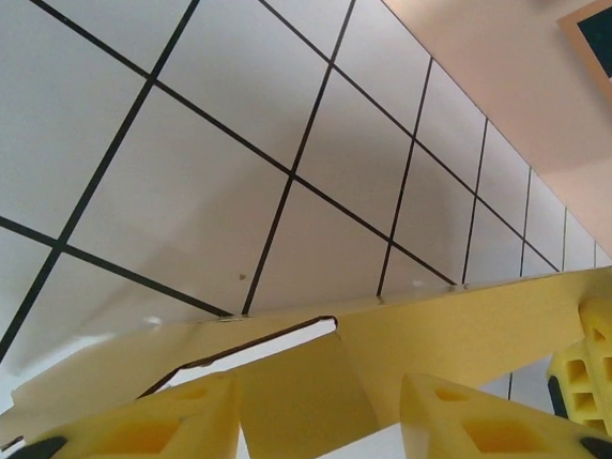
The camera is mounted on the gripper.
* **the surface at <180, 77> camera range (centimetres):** 24
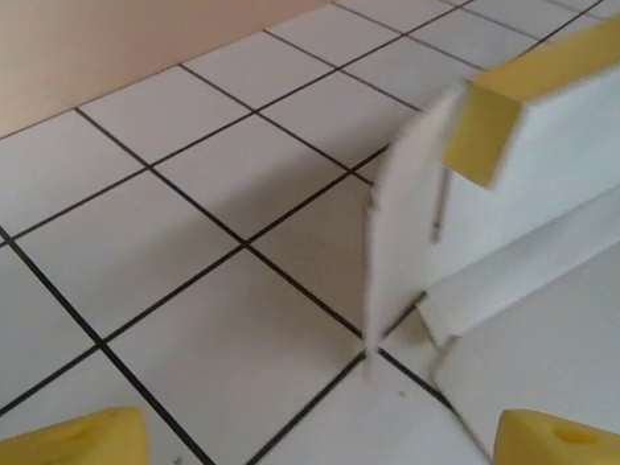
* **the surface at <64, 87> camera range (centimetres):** 39
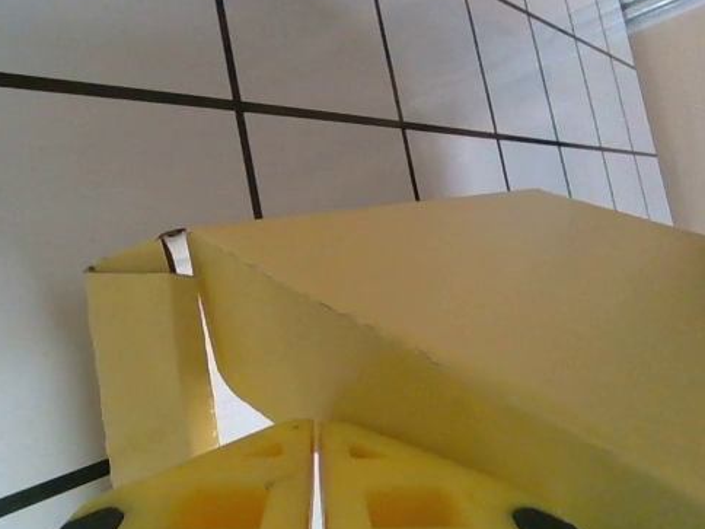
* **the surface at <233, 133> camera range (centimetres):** 19
